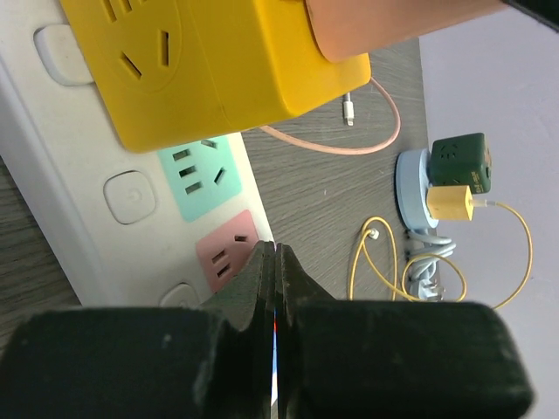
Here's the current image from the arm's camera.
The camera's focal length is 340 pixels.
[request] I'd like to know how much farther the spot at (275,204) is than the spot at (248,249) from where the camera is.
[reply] 67 millimetres
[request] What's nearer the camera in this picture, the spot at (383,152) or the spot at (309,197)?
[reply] The spot at (309,197)
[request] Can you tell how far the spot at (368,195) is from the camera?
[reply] 338 millimetres
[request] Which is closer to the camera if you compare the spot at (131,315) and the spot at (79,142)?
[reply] The spot at (131,315)
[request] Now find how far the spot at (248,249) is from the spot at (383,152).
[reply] 279 millimetres
